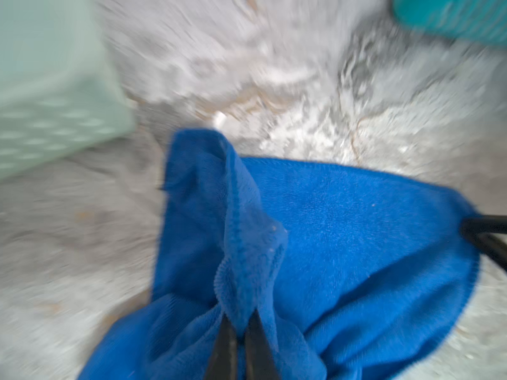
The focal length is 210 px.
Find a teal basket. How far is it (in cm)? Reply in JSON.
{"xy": [478, 22], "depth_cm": 16.6}
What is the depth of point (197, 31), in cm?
15.9
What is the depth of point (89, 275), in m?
0.15
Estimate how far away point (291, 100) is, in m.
0.17
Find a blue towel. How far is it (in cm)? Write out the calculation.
Position in the image: (334, 247)
Endpoints: (158, 258), (450, 329)
Size in pixels = √((450 − 158)² + (329 − 258)²) = 301 px
Real size ≈ 24.9 cm
Distance = focal length × real size / size in pixels = 210 × 24.9 / 301 = 17.4 cm
